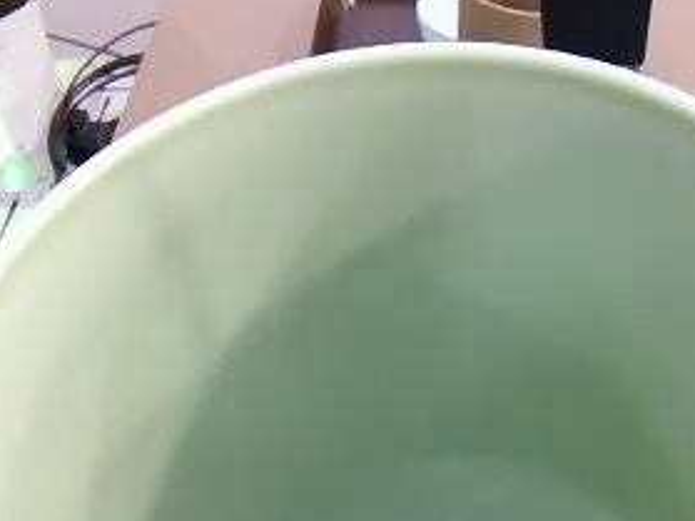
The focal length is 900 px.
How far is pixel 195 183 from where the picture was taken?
11.1 centimetres

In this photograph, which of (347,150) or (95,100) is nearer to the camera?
(347,150)

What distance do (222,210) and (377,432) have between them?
0.04 m

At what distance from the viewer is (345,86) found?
4.36 inches

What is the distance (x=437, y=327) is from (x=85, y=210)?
0.169ft

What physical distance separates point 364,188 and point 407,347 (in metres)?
0.03

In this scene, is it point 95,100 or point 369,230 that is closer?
point 369,230

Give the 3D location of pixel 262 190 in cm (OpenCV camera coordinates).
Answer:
(-1.1, -0.9, 11.5)

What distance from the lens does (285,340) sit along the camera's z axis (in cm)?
12.5

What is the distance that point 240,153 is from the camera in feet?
0.37

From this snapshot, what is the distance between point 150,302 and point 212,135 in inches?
0.87

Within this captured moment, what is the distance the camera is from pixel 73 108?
3.038 feet

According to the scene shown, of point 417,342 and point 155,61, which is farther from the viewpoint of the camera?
point 155,61

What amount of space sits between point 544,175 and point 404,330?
0.101 ft

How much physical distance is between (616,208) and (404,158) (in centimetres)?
2.7

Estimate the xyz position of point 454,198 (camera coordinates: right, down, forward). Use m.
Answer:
(0.014, -0.008, 0.117)

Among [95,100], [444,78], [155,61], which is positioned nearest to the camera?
[444,78]

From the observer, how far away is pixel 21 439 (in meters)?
0.10

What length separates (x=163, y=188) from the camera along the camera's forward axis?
109mm

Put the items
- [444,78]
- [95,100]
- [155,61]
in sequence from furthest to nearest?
[95,100] → [155,61] → [444,78]

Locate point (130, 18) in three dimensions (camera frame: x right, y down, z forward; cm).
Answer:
(-63.5, -71.5, 254.5)

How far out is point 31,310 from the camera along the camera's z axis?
100 millimetres

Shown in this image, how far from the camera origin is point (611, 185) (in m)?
0.11
